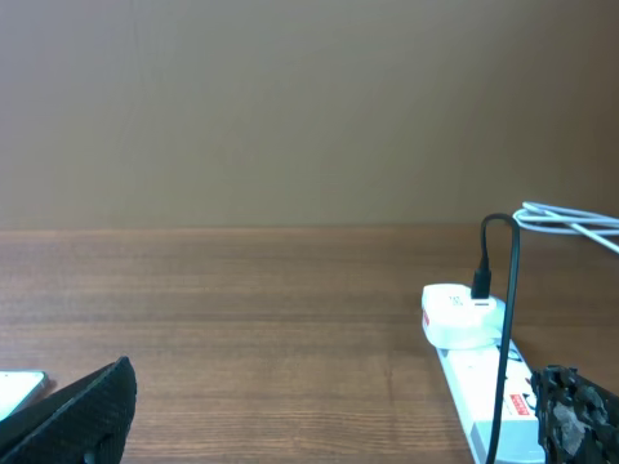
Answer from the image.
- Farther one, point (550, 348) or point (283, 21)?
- point (283, 21)
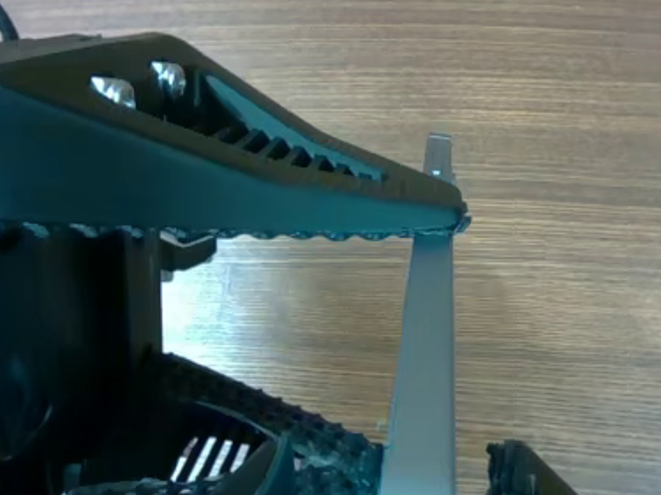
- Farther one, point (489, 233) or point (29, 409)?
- point (489, 233)
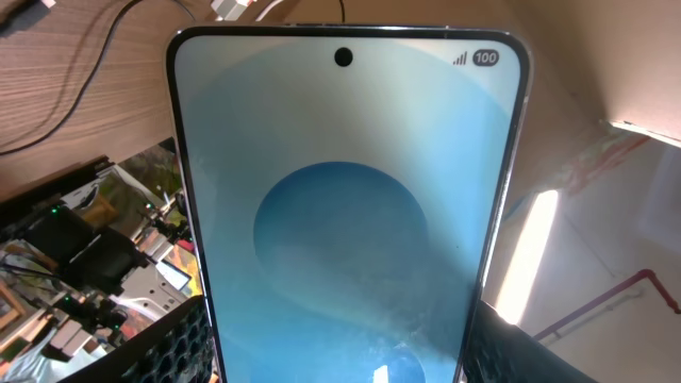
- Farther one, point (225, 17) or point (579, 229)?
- point (579, 229)
